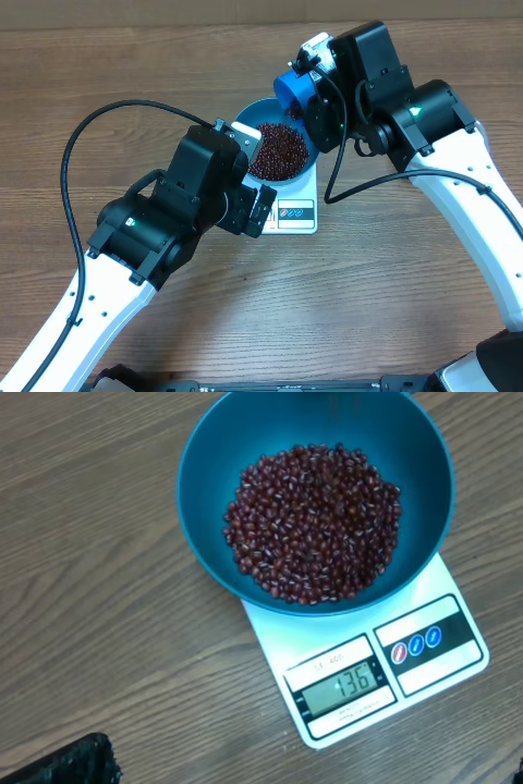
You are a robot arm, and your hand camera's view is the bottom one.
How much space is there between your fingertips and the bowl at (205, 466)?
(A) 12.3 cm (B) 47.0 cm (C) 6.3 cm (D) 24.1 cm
D
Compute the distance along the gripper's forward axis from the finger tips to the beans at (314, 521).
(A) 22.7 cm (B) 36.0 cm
A
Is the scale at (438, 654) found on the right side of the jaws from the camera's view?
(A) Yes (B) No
A
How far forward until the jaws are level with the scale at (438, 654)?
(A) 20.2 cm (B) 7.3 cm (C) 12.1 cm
A
